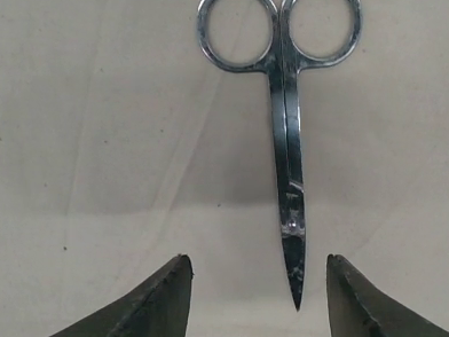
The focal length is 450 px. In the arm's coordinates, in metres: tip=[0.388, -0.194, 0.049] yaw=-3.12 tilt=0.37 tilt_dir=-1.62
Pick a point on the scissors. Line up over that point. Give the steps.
Scissors: at (283, 59)
Spot straight below the gripper: (260, 213)
Error right in the image ≈ 0.008 m
Error up in the image ≈ 0.060 m
Image right, in the arm's axes = (cos(yaw), sin(yaw)) = (cos(-3.12), sin(-3.12)) = (-1.000, -0.022)
Image up, in the arm's axes = (-sin(yaw), cos(yaw)) = (0.022, -1.000)
Move = error right × image right + error up × image up = 0.008 × (-1.000, -0.022) + 0.060 × (0.022, -1.000) = (-0.007, -0.060) m
New position = tip + move = (0.388, -0.194) + (-0.007, -0.060) = (0.381, -0.254) m
Length of the move = √((-0.007)² + (-0.060)²) = 0.060 m
Lined up already (within 0.02 m)? 0.060 ≥ 0.02, so no
